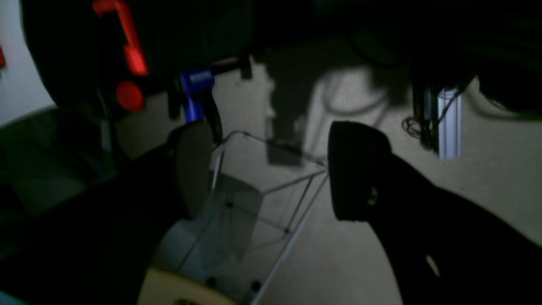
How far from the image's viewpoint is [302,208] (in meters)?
0.977

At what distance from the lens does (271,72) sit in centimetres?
81.0

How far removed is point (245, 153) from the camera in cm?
95.4

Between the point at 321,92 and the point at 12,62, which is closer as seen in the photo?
the point at 12,62

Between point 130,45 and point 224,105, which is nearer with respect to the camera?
point 130,45

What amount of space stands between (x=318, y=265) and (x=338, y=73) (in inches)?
33.52

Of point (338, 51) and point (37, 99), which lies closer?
point (37, 99)

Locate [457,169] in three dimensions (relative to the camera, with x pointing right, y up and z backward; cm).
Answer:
(60.3, -4.7, -75.7)

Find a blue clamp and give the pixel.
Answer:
(192, 92)

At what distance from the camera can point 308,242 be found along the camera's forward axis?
1036mm

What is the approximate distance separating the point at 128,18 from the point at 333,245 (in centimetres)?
103.4

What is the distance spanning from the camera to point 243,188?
102.7cm

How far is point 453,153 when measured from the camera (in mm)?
704

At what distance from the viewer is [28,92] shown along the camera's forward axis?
10.44 inches

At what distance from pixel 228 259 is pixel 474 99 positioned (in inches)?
49.49

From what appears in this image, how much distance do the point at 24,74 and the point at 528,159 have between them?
1.157 metres

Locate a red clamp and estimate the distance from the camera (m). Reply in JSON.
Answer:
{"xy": [127, 51], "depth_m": 0.188}

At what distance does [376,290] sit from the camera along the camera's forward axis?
1041 millimetres

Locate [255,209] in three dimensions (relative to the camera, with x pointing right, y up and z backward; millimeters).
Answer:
(-92, -248, -1055)
